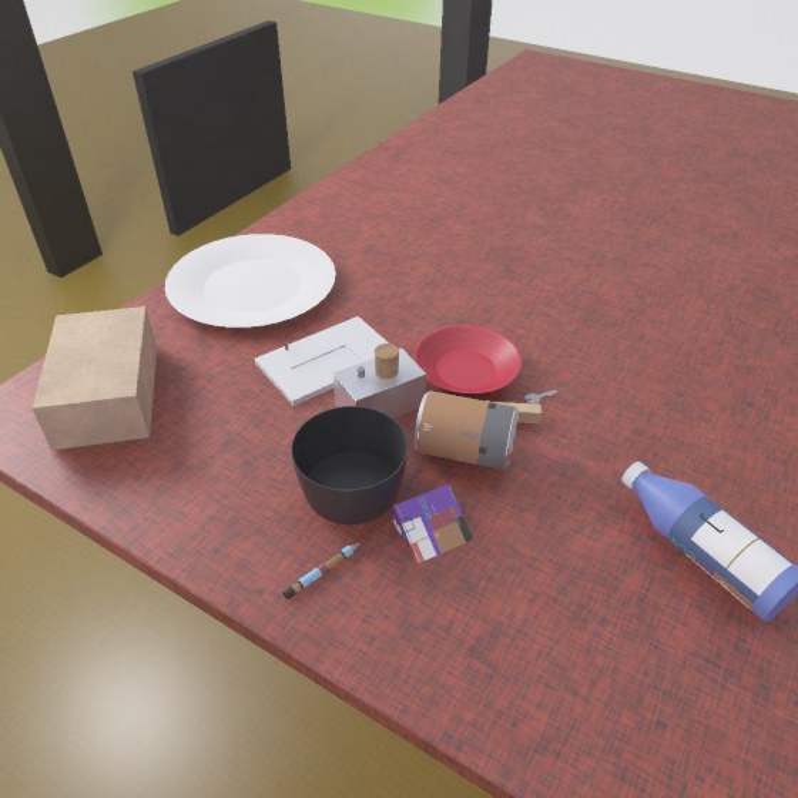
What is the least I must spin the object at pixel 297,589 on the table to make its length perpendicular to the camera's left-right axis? 48 deg
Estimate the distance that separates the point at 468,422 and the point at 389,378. 12.6 cm
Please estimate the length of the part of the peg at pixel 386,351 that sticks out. 3.2 cm
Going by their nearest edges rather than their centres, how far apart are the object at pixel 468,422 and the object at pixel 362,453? 2.0 cm
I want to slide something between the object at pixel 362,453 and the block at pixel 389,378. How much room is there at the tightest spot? 2.4 cm
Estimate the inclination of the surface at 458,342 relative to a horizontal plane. 33 deg
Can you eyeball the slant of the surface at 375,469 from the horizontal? 0 deg
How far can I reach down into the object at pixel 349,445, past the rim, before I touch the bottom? 6.5 cm
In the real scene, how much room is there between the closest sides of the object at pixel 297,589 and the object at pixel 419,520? 4.5 cm
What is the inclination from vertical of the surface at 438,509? 61 deg
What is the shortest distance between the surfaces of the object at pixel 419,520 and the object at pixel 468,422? 4.5 cm
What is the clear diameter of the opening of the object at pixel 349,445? 12.3 cm
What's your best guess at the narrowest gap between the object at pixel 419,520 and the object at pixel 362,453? 1.1 cm
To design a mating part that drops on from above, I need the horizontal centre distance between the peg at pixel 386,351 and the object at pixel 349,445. 14.5 cm
